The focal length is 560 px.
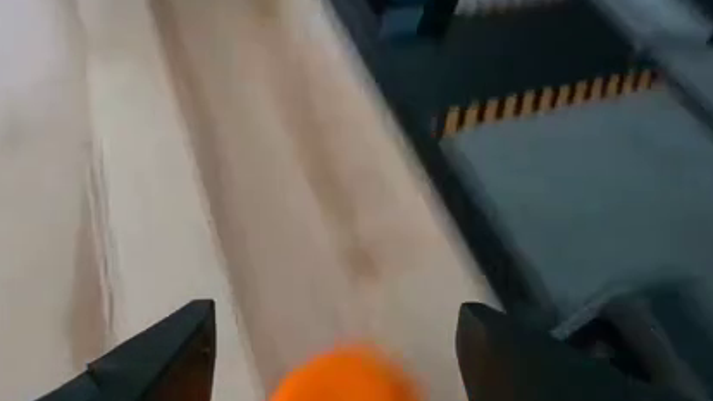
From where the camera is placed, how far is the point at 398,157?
10.23 inches

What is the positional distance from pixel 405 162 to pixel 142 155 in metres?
0.117

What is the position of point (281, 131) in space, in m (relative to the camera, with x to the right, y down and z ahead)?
(-0.035, -0.032, 0.258)

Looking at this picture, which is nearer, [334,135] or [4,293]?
[4,293]

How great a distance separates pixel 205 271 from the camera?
20.5cm

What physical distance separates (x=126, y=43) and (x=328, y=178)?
5.22 inches

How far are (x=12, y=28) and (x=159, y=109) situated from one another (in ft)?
0.327

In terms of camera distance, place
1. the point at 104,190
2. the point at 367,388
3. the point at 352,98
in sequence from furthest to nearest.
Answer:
1. the point at 352,98
2. the point at 104,190
3. the point at 367,388

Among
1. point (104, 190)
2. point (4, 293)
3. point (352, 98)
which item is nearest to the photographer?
point (4, 293)

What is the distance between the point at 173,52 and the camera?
281mm

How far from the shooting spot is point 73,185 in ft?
0.720

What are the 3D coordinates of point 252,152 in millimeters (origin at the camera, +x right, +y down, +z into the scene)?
(-47, -21, 247)

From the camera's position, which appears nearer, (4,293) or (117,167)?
(4,293)

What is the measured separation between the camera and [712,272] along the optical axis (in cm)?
26.7

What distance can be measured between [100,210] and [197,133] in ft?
0.189

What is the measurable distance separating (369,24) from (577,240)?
0.162 m

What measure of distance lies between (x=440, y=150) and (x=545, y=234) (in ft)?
0.199

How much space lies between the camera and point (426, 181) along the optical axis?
0.253 metres

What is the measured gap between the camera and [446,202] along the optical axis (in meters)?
0.247

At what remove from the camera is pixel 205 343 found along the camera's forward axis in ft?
0.300

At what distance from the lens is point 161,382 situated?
0.070 m

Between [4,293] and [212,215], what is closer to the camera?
[4,293]

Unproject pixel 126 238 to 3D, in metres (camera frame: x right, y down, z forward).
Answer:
(-0.089, 0.015, 0.208)
